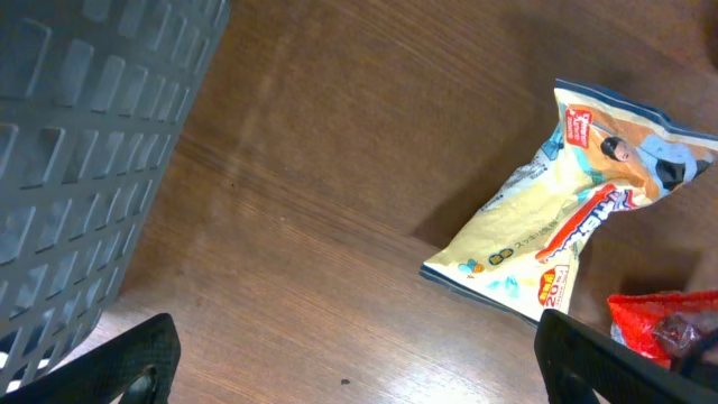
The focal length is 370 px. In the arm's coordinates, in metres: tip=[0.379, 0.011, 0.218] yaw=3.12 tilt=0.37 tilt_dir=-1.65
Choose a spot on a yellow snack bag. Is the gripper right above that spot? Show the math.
Yellow snack bag: at (619, 156)
Where the gripper would land: (352, 218)
Offset right in the picture ≈ 0.173 m
Offset up in the picture ≈ 0.053 m
Picture right, in the arm's axes = (cos(yaw), sin(yaw)) = (cos(3.12), sin(3.12)) = (-1.000, 0.022)
Picture up, in the arm's axes = (-sin(yaw), cos(yaw)) = (-0.022, -1.000)
Move = offset right × picture right + offset up × picture up = 0.173 × (-1.000, 0.022) + 0.053 × (-0.022, -1.000) = (-0.174, -0.049) m
New position = tip + move = (0.379, 0.011) + (-0.174, -0.049) = (0.205, -0.038) m
Distance to move = √((-0.174)² + (-0.049)²) = 0.181 m
Lined up (within 0.02 m)? 0.181 ≥ 0.02, so no
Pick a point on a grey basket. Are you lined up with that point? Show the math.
Grey basket: at (106, 60)
Where the gripper would land: (352, 218)
Offset right in the picture ≈ -0.109 m
Offset up in the picture ≈ 0.089 m
Picture right, in the arm's axes = (cos(yaw), sin(yaw)) = (cos(3.12), sin(3.12)) = (-1.000, 0.022)
Picture up, in the arm's axes = (-sin(yaw), cos(yaw)) = (-0.022, -1.000)
Move = offset right × picture right + offset up × picture up = -0.109 × (-1.000, 0.022) + 0.089 × (-0.022, -1.000) = (0.107, -0.091) m
New position = tip + move = (0.379, 0.011) + (0.107, -0.091) = (0.486, -0.080) m
Distance to move = √(0.107² + (-0.091)²) = 0.140 m
Lined up (within 0.02 m)? 0.140 ≥ 0.02, so no
